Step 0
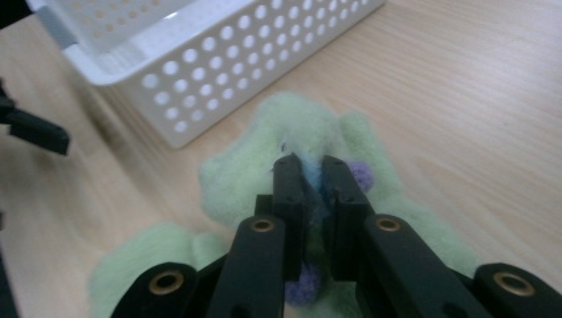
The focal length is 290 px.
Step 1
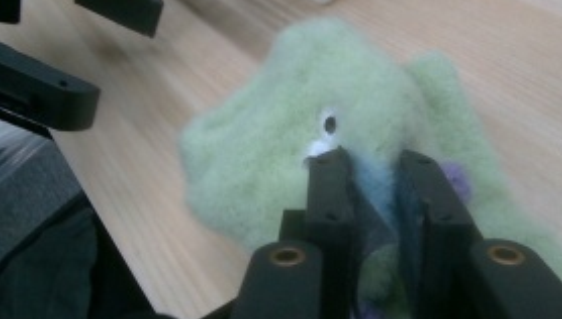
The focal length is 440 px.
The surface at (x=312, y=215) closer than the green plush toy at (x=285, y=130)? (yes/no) yes
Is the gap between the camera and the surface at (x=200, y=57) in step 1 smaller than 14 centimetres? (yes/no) no
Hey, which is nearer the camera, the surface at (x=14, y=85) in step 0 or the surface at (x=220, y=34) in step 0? the surface at (x=220, y=34) in step 0
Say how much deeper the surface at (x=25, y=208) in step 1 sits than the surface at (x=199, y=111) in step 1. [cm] around 101.2 centimetres
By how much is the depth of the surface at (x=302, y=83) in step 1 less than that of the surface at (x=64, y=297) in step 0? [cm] 8.4 centimetres
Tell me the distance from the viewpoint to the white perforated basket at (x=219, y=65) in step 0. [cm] around 20.3 centimetres
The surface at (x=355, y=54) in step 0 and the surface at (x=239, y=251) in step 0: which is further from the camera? the surface at (x=355, y=54) in step 0
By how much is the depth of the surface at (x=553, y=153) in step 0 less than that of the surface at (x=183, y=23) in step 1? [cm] 6.7 centimetres
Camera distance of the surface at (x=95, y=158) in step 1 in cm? around 22.1 centimetres
